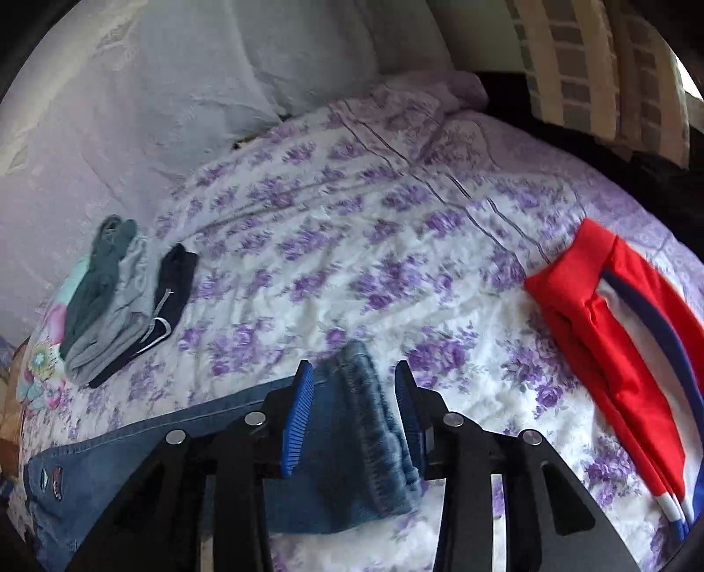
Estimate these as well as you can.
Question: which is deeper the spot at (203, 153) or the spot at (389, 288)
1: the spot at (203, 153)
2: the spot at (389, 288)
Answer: 1

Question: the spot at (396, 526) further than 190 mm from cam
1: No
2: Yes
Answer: 1

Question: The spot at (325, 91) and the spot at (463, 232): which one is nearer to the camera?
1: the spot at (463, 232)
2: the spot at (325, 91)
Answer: 1

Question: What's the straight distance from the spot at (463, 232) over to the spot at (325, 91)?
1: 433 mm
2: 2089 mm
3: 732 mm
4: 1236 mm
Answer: 1

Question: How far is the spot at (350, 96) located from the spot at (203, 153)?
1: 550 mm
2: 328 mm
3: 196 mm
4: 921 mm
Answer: 2

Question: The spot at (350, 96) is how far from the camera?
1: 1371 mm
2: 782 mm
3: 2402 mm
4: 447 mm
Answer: 4

